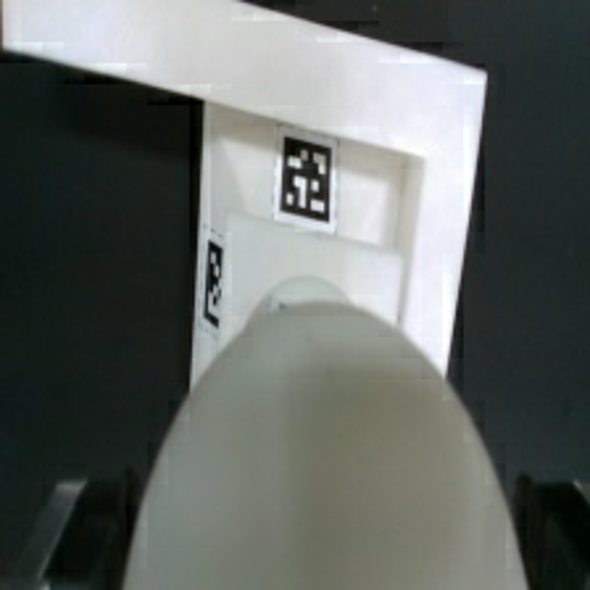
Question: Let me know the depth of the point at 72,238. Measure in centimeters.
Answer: 18.5

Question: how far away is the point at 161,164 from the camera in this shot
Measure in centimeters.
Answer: 18.3

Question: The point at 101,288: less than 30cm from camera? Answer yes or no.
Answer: yes

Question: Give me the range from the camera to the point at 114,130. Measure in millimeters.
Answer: 180

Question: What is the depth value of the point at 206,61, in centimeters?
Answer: 15.1

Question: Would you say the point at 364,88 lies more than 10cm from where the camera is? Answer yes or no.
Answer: yes

